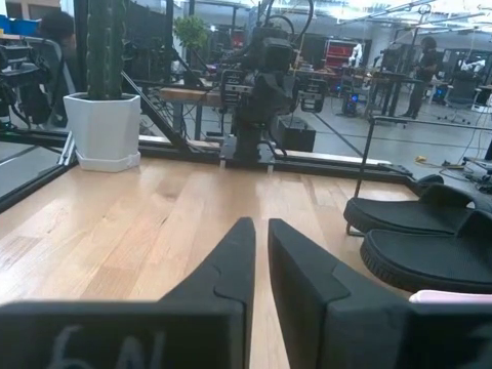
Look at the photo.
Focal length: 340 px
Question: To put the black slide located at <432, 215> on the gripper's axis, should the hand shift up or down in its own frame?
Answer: Down.

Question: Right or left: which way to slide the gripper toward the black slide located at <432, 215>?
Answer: right

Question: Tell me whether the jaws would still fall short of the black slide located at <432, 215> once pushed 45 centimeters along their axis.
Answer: No.

